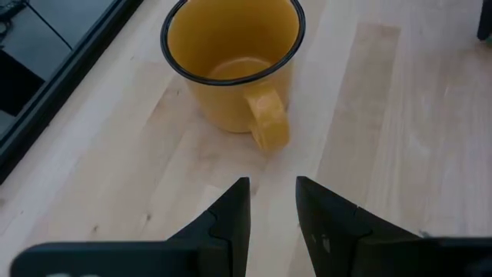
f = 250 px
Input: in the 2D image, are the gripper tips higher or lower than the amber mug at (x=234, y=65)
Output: lower
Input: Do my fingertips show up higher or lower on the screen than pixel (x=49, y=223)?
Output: higher
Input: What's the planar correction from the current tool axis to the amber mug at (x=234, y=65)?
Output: 2.7 cm left, 3.9 cm up
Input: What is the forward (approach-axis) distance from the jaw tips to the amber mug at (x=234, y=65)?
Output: 20.1 cm
